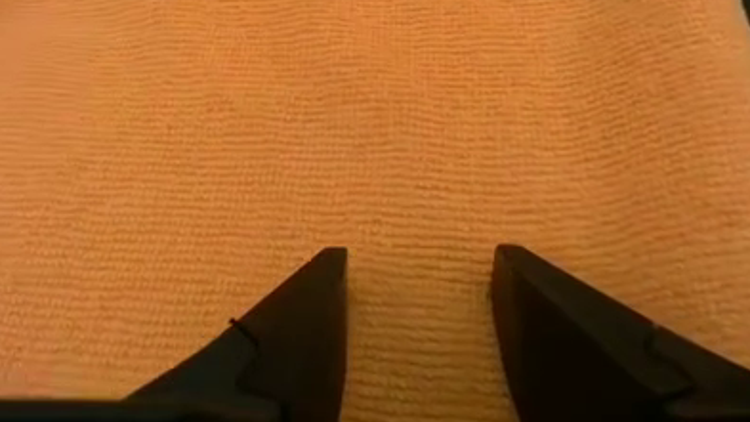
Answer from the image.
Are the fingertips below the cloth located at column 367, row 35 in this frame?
yes
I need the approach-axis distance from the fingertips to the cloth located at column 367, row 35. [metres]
0.05
